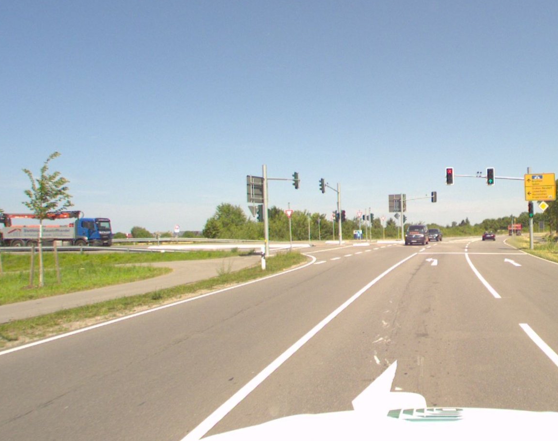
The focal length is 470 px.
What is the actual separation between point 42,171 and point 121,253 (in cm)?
2283

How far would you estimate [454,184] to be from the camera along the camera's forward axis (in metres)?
33.6

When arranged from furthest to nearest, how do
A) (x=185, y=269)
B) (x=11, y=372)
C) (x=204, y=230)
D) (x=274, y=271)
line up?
(x=204, y=230) → (x=185, y=269) → (x=274, y=271) → (x=11, y=372)

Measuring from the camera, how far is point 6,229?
171 feet

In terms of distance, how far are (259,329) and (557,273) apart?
11.5 m

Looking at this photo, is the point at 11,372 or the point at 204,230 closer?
the point at 11,372

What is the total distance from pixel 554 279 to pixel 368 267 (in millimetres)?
8167

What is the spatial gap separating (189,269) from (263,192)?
9134mm

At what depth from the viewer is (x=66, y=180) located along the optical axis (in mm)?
20333

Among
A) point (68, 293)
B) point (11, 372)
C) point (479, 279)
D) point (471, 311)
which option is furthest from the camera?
point (68, 293)

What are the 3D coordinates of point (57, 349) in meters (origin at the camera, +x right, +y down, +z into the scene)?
(-2.82, 1.74, 7.49)

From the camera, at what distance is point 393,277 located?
48.4 feet

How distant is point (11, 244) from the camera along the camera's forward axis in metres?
52.2

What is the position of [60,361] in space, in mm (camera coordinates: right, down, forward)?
(-2505, 1719, 6732)

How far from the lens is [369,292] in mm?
11422

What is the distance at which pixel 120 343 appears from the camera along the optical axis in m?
7.58

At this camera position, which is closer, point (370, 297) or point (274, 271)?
point (370, 297)

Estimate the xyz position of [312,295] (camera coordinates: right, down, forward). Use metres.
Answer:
(0.87, 1.78, 11.52)

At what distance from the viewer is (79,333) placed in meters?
8.61

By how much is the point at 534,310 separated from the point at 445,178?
2733cm

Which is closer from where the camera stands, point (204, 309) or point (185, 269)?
point (204, 309)

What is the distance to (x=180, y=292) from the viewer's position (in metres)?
13.7

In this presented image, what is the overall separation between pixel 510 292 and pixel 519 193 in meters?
24.7
